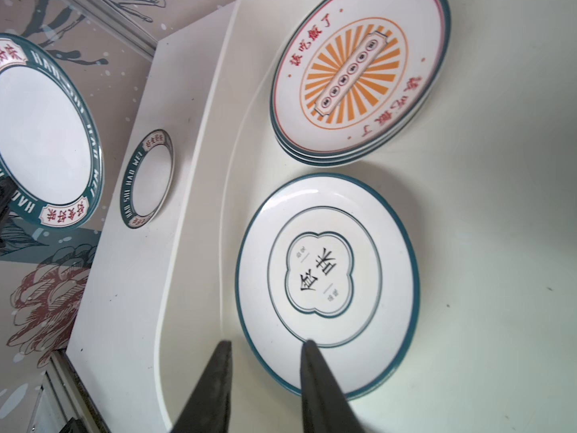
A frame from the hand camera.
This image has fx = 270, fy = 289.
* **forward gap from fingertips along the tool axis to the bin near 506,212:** 3.9 inches.
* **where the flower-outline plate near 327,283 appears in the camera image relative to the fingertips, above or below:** Above.
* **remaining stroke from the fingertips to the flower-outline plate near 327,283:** 4.7 inches.
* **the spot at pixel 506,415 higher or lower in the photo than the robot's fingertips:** Lower.
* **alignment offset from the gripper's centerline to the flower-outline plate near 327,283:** 2.2 inches right, 3.3 inches down.
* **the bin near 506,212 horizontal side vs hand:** Right.
